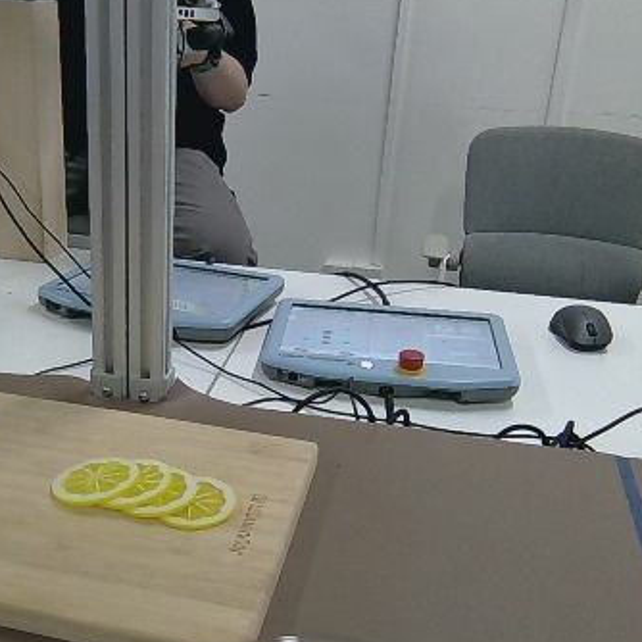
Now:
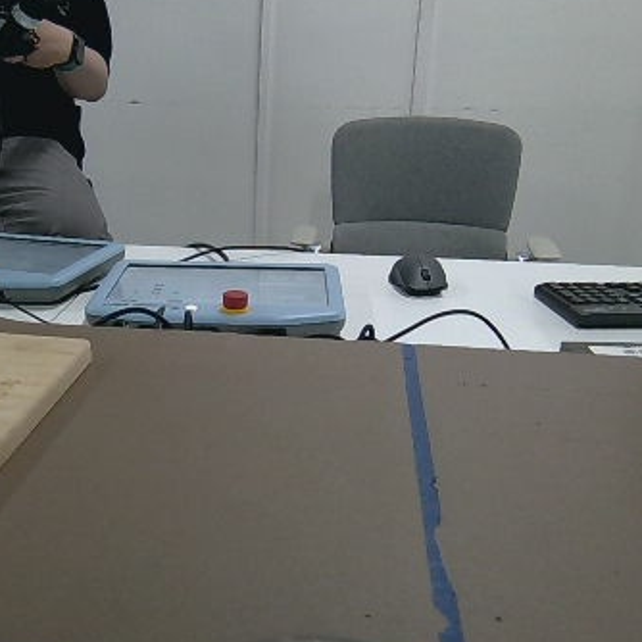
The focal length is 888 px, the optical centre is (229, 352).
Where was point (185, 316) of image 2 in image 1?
[361, 373]
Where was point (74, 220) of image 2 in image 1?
[223, 238]
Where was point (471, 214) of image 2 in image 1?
[609, 230]
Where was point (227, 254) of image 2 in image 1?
[384, 291]
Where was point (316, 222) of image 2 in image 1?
[443, 226]
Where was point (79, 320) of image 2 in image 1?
[251, 366]
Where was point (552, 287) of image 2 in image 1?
out of view
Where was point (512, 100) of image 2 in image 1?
out of view
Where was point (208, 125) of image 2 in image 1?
[336, 120]
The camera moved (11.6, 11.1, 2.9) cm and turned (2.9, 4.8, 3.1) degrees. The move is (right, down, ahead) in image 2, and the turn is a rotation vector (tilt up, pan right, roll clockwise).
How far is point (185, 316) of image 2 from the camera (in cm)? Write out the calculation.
In image 1: (361, 373)
Lens distortion: small
Corrected for the turn = (361, 373) rotated by (-2.9, -4.8, -3.1) degrees = (288, 413)
Disparity in x = 288 - 185 = 103 px
Pixels from centre = 288 - 229 = 59 px
Depth = (focal length * move right - pixels from centre * move ahead) / disparity = (888 * 11.6 - 59 * 2.9) / 103 = (10300.8 - 171.1) / 103 = 10129.7 / 103 = 98.3 cm
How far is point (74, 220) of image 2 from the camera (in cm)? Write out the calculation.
In image 1: (223, 238)
Lens distortion: small
Corrected for the turn = (223, 238) rotated by (-2.9, -4.8, -3.1) degrees = (144, 286)
Disparity in x = 144 - 74 = 70 px
Pixels from centre = 144 - 229 = -85 px
Depth = (focal length * move right - pixels from centre * move ahead) / disparity = (888 * 11.6 - (-85) * 2.9) / 70 = (10300.8 - (-246.5)) / 70 = 10547.3 / 70 = 150.7 cm
